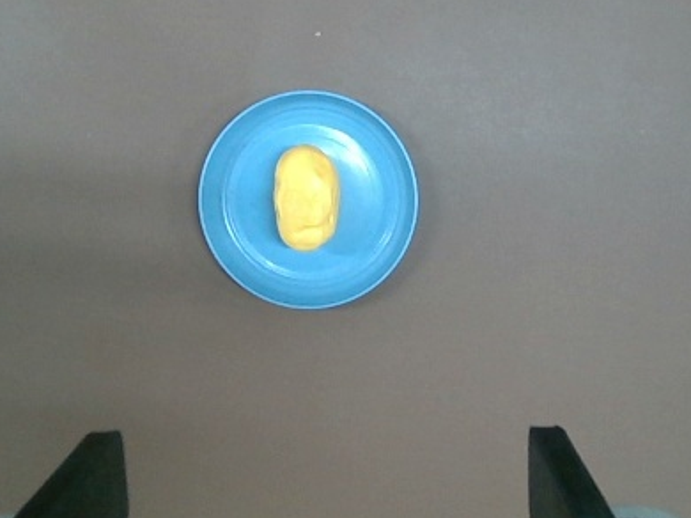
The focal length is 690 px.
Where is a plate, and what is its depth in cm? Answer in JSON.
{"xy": [323, 277], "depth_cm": 63.6}
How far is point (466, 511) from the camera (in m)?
0.67
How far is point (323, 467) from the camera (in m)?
0.66
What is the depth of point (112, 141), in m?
0.64
